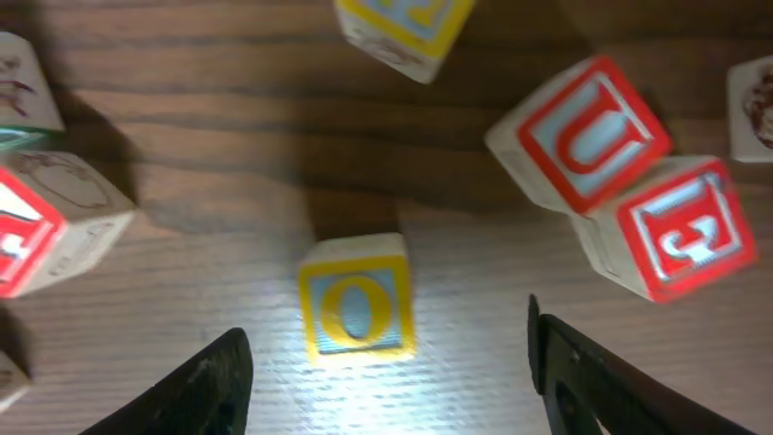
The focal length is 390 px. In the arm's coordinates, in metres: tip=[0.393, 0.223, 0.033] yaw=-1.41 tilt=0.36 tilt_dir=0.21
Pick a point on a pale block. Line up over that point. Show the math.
Pale block: at (68, 213)
Where the gripper would land: (382, 343)
Error right in the image ≈ -0.084 m
Error up in the image ≈ 0.035 m
Image right, in the arm's axes = (cos(yaw), sin(yaw)) = (cos(-1.41), sin(-1.41)) = (0.160, -0.987)
Image up, in the arm's axes = (-sin(yaw), cos(yaw)) = (0.987, 0.160)
Move = error right × image right + error up × image up = -0.084 × (0.160, -0.987) + 0.035 × (0.987, 0.160) = (0.021, 0.089) m
Goal = tip + move = (0.393, 0.223) + (0.021, 0.089) = (0.414, 0.312) m
Distance to move = √(0.021² + 0.089²) = 0.091 m
Lined up before moving (within 0.02 m)? 0.091 ≥ 0.02, so no
